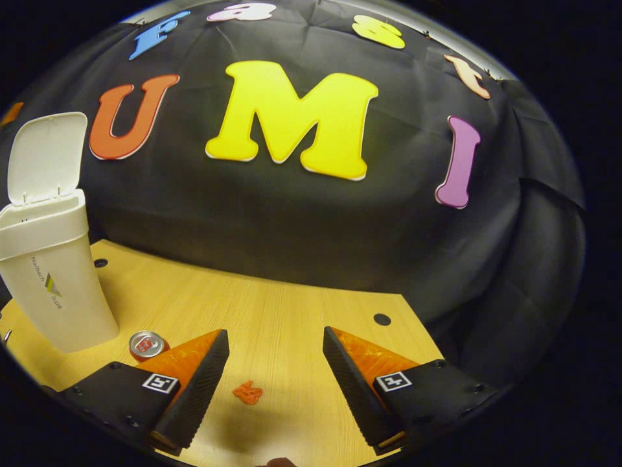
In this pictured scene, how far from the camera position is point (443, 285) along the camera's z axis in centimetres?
63.3

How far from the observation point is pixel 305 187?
449 mm

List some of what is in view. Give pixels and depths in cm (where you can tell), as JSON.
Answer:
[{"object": "wooden table", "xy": [262, 292], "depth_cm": 53.4}, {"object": "small orange crumpled scrap", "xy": [247, 391]}, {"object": "red pop can", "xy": [146, 344]}, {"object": "bin", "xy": [48, 279]}]

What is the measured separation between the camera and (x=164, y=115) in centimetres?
31.5

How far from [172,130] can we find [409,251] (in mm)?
718

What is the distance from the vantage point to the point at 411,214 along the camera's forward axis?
1.663 feet

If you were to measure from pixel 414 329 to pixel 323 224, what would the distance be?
17.12 inches

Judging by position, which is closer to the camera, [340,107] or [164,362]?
[164,362]

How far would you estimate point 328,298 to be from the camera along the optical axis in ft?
1.90

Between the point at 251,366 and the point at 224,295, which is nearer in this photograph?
the point at 251,366

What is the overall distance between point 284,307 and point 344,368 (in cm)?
43.0

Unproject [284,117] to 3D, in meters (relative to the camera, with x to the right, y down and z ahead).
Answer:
(-0.046, -0.281, 0.377)

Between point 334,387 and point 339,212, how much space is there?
1.394ft

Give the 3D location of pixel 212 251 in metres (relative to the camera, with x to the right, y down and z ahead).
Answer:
(-0.253, 0.052, 0.492)

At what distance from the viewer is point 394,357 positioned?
9.1 cm

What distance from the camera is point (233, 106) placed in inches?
13.63

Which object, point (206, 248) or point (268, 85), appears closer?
point (268, 85)

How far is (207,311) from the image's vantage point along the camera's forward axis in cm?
39.9
